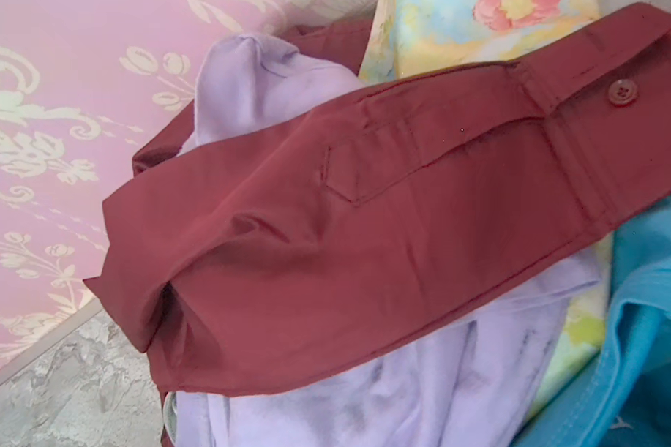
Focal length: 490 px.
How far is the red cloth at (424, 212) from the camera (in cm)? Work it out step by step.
Physical span ≈ 10.5 cm
Endpoints: (392, 83), (452, 320)
Span in the image = √((452 - 392)² + (320 - 83)²) = 244 px
Distance from the camera = focal length · physical span / span in the image = 490 · 10.5 / 244 = 21.1 cm
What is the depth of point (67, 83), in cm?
35.1
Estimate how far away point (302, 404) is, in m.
0.23
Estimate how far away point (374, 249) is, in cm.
20.4
